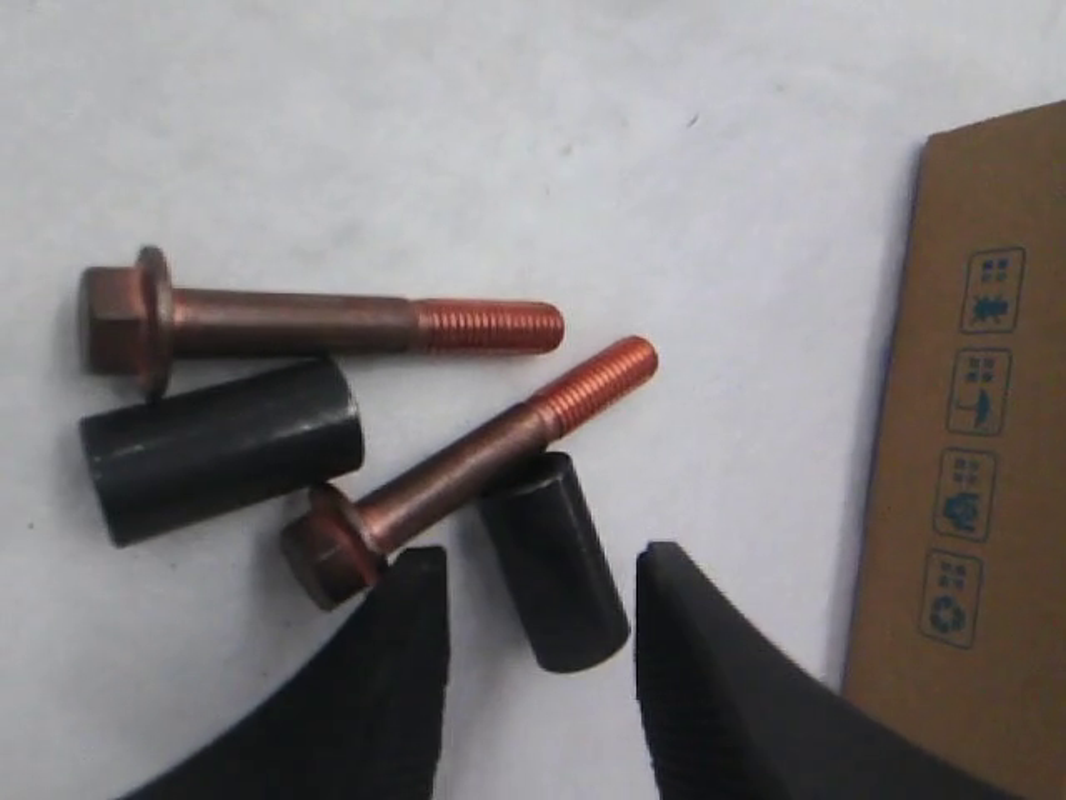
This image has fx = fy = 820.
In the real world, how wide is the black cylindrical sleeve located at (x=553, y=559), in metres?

0.017

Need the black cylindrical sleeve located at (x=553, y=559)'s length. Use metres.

0.035

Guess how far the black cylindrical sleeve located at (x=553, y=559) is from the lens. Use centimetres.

13.1

